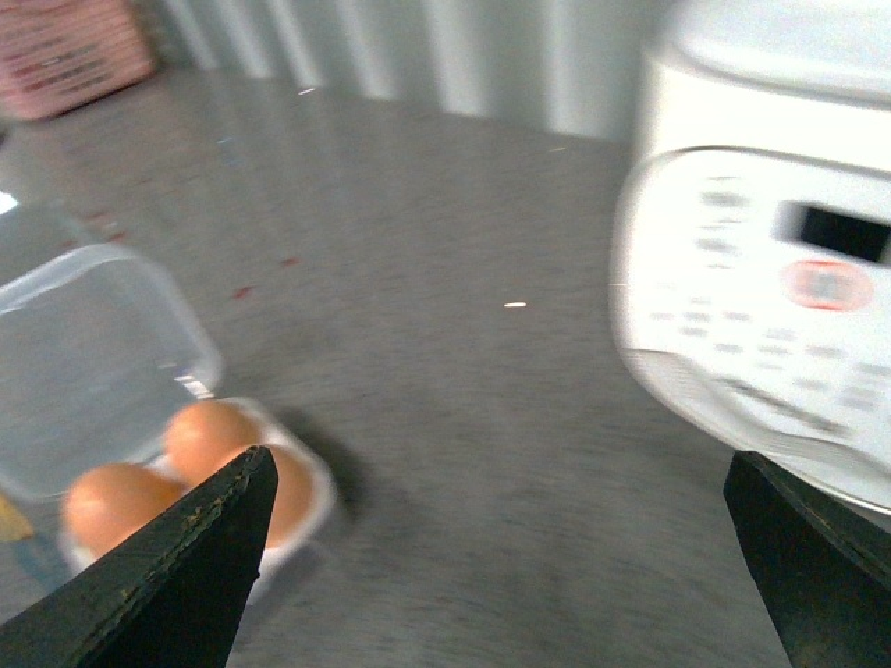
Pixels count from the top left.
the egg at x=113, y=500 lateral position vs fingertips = 16 cm to the left.
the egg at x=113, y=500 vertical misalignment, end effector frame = 12 cm down.
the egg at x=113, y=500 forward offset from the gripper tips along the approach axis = 10 cm.
